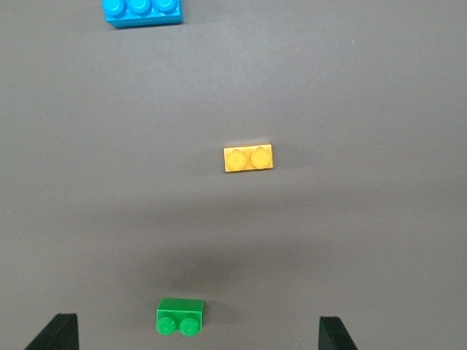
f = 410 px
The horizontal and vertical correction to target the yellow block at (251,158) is 0.043 m right and 0.046 m up.
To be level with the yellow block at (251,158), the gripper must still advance 0.371 m.
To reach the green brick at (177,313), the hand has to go left.
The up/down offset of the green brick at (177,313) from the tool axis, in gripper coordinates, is 0.169 m down.
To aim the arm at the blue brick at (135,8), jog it 0.101 m left and 0.228 m up.
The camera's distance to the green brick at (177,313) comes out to 0.559 m.
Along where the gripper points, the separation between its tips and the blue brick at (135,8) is 0.348 m.
